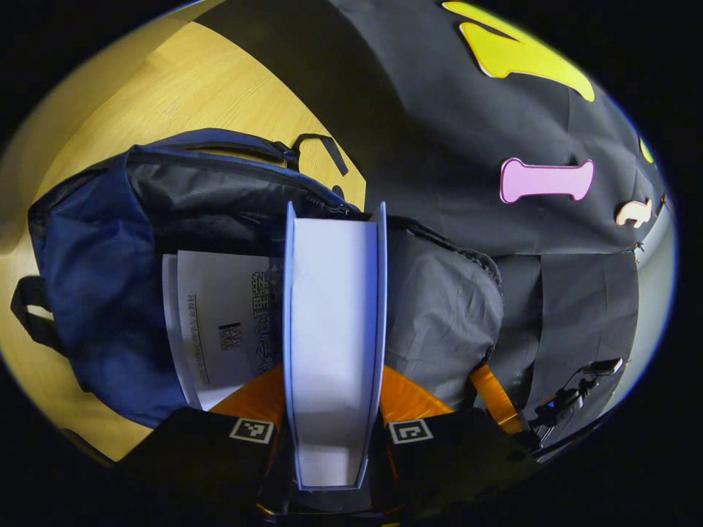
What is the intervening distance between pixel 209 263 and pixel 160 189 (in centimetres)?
7.3

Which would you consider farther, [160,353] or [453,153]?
[453,153]

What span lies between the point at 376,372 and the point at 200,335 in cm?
13.3

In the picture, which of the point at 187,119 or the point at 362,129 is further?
the point at 362,129

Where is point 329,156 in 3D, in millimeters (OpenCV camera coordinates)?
(-39, -244, 419)

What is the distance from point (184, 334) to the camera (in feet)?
0.425

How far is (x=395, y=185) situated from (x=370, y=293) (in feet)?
1.792

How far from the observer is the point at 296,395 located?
3.43 inches

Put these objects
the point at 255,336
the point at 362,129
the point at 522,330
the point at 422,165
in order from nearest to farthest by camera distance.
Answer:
the point at 255,336
the point at 362,129
the point at 422,165
the point at 522,330

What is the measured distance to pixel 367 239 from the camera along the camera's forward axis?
100 millimetres

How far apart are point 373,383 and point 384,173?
548 millimetres

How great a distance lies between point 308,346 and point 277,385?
4.3cm

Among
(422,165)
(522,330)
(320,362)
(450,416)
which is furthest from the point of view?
(522,330)

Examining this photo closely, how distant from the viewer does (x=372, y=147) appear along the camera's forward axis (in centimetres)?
44.1

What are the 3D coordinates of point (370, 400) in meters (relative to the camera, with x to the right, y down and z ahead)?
(0.010, 0.071, 0.090)

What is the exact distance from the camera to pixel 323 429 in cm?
8.6

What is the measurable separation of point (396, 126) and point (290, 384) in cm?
46.0

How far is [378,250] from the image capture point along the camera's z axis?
3.94 inches

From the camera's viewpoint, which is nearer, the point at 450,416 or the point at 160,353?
the point at 450,416

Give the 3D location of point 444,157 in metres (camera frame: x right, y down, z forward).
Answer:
(0.199, -0.251, 0.411)

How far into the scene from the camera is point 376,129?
38.0 cm

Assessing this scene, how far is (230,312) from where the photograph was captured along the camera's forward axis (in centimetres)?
16.5

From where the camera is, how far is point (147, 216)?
11.3cm
